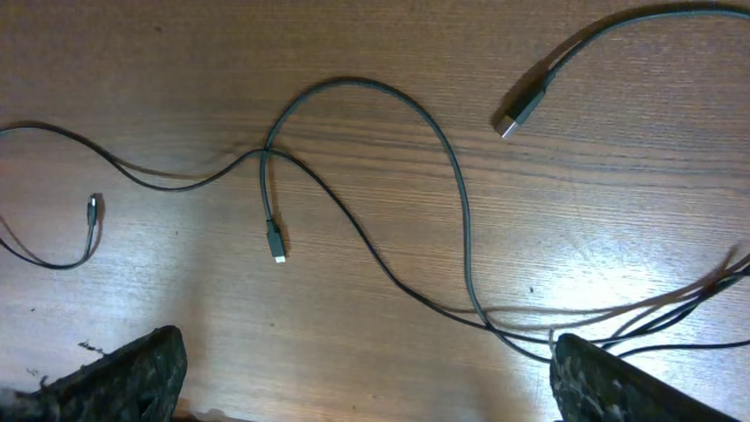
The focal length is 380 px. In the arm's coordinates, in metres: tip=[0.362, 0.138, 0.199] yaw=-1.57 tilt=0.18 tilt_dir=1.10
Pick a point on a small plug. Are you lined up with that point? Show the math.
Small plug: at (524, 103)
Where the gripper would land: (417, 165)
Gap right in the image ≈ 0.069 m
Gap up in the image ≈ 0.047 m
Image right, in the arm's axes = (cos(yaw), sin(yaw)) = (cos(-1.57), sin(-1.57)) = (0.001, -1.000)
Image up, in the arm's axes = (-sin(yaw), cos(yaw)) = (1.000, 0.001)
Move = gap right × image right + gap up × image up = 0.069 × (0.001, -1.000) + 0.047 × (1.000, 0.001) = (0.047, -0.069) m
New position = tip + move = (0.362, 0.138) + (0.047, -0.069) = (0.409, 0.069) m
Distance to move = √(0.047² + (-0.069)²) = 0.083 m
Lined up (within 0.02 m)? 0.083 ≥ 0.02, so no
